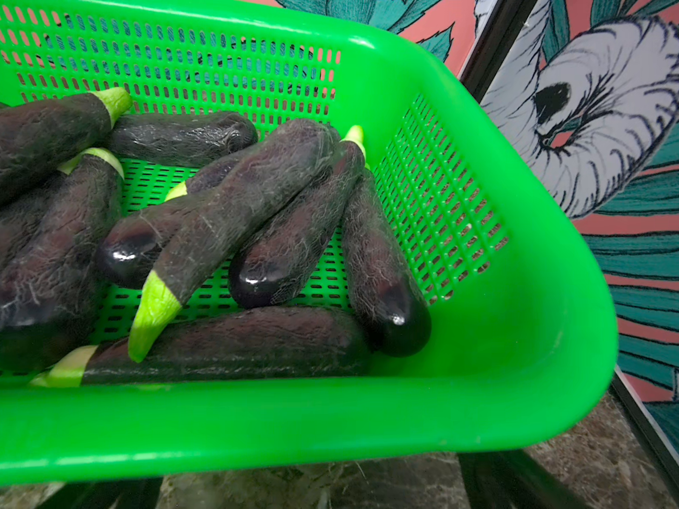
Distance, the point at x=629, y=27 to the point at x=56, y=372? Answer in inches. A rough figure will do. 19
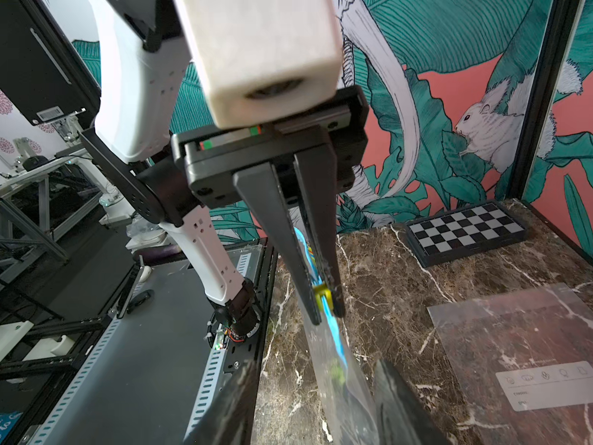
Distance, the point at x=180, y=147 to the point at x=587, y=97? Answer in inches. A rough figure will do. 29
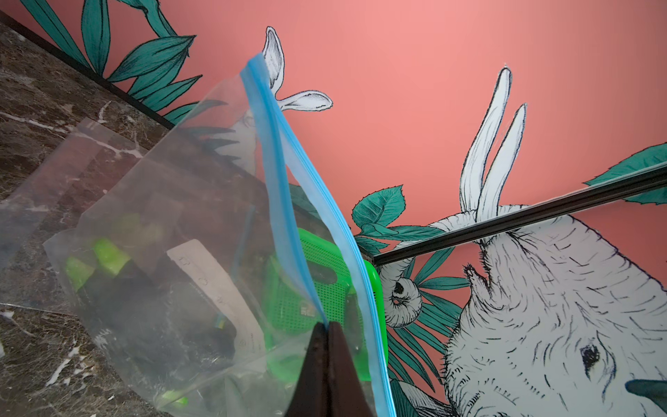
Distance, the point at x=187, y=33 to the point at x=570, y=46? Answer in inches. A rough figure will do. 25
